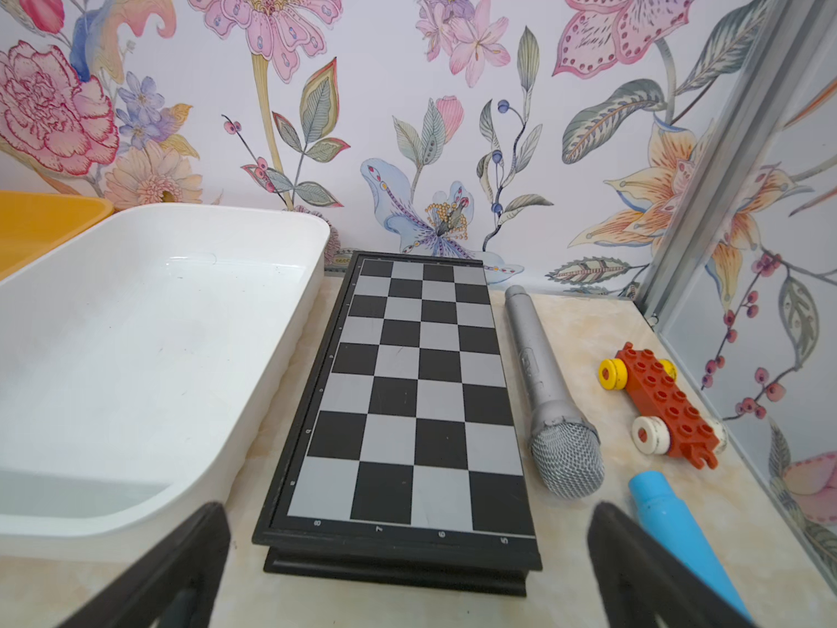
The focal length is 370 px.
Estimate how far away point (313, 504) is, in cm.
22.1
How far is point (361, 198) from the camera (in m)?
0.467
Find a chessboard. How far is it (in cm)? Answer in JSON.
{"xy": [408, 390], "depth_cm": 29.1}
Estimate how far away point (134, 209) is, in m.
0.437
